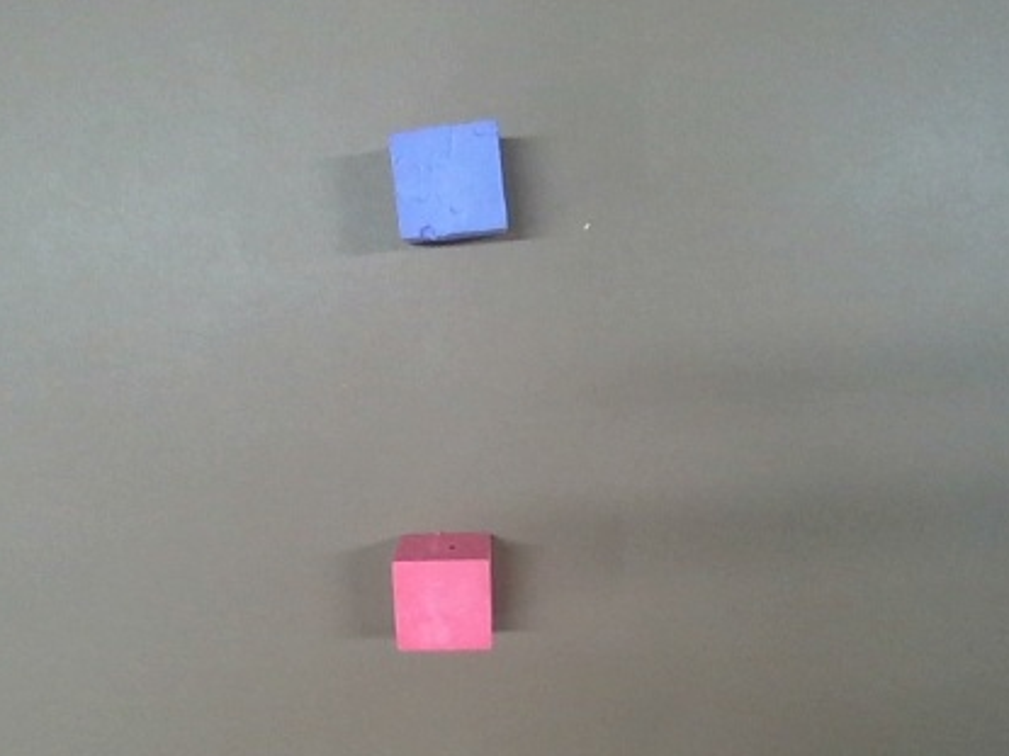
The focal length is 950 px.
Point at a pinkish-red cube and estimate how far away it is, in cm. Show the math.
Position in the image: (441, 594)
Endpoints: (442, 533), (442, 650)
Size in the image = 650 - 533 = 117 px
Actual size ≈ 7.6 cm
Depth = focal length · actual size / size in the image = 950 · 7.6 / 117 = 61.7 cm
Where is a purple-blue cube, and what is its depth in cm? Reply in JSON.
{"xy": [446, 178], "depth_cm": 52.5}
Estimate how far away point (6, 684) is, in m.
0.673
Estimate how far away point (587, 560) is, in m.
0.634
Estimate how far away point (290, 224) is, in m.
0.593
